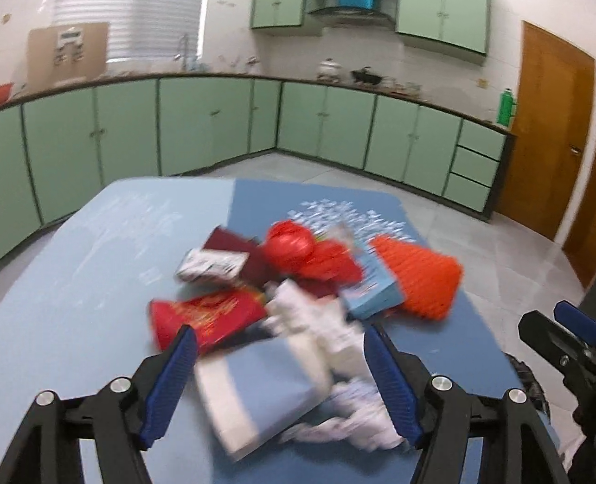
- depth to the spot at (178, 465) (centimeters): 12.3
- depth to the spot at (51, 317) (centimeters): 19.3
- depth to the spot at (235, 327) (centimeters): 17.4
